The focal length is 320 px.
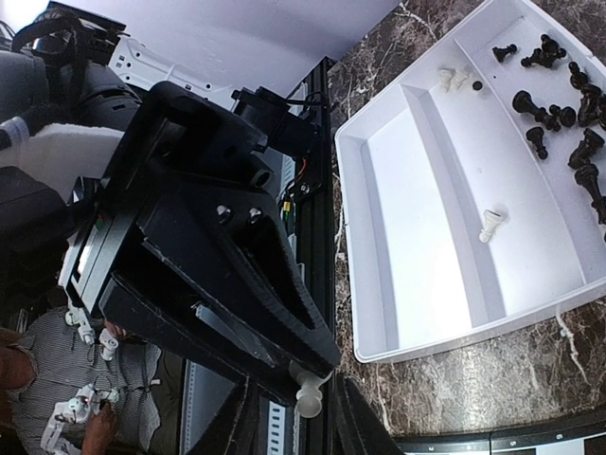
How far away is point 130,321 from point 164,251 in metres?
0.033

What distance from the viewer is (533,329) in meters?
0.172

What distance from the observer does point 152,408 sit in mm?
837

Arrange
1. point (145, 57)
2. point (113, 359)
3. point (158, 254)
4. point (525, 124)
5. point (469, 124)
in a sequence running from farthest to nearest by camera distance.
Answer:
1. point (113, 359)
2. point (145, 57)
3. point (469, 124)
4. point (525, 124)
5. point (158, 254)

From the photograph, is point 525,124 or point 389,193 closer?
point 525,124

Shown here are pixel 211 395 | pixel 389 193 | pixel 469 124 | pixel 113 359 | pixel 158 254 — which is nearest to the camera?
pixel 158 254

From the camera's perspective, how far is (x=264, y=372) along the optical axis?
0.338 ft

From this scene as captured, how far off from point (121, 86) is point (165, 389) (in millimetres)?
906

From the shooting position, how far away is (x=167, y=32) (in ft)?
1.767

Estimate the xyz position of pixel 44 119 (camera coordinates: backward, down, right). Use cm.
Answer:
(-7.5, -3.3, -7.5)

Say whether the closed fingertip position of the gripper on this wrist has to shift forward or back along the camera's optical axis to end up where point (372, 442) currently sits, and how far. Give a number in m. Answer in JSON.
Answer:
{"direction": "back", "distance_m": 0.035}

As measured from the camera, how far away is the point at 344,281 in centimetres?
35.7

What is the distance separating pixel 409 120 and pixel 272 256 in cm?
27.9

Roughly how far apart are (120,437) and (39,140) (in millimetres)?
1107

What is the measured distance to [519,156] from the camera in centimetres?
21.2

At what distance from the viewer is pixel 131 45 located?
0.347 m

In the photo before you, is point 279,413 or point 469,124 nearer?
point 469,124

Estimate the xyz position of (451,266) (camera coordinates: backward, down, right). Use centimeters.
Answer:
(-24.5, 3.2, 12.9)

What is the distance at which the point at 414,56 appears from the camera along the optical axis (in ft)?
1.178

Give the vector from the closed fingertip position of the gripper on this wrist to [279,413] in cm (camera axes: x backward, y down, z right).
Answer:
(-27.5, 18.4, -1.9)

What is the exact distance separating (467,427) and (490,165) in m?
0.208

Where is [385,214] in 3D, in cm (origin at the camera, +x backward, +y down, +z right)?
(-32.8, -1.4, 9.5)

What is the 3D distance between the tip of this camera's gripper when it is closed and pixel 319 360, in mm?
13

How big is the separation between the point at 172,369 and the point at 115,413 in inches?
11.62

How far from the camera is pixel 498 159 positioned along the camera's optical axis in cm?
22.9

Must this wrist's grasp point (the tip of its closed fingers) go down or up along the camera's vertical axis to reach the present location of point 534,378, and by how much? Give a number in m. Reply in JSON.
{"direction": "down", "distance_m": 0.048}

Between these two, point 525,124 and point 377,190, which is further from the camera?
point 377,190
